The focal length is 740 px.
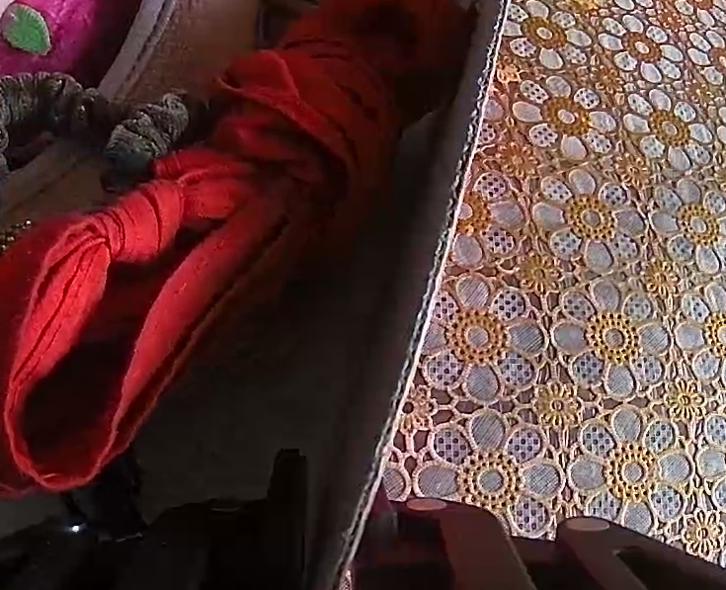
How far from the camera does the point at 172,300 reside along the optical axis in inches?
4.62

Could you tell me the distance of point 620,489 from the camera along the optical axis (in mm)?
216

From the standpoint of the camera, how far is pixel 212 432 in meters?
0.197

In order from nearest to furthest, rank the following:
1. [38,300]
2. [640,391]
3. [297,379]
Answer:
1. [38,300]
2. [297,379]
3. [640,391]

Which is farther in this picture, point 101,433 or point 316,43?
point 316,43

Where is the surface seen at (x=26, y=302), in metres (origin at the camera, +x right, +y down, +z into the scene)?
(-0.049, 0.001, 0.101)

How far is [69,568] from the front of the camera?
0.072 meters

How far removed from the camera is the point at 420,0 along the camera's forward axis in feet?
0.559

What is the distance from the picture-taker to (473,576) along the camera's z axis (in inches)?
2.97

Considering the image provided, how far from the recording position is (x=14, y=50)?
169 mm

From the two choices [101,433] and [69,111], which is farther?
[69,111]

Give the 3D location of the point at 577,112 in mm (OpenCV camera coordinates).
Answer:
(85, -71, 276)

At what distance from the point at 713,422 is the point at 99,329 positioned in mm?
203

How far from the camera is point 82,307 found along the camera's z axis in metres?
0.109

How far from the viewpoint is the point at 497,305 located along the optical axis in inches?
9.28

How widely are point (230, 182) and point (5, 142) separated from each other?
0.057 meters

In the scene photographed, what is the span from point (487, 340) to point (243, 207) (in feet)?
0.389

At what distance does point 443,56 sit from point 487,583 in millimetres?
127

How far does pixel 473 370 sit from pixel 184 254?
0.403 ft

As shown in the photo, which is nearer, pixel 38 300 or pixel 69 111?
pixel 38 300

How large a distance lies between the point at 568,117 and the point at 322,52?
0.148 meters

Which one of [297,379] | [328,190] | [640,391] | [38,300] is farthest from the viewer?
[640,391]

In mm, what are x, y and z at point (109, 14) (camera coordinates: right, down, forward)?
(-68, -76, 181)
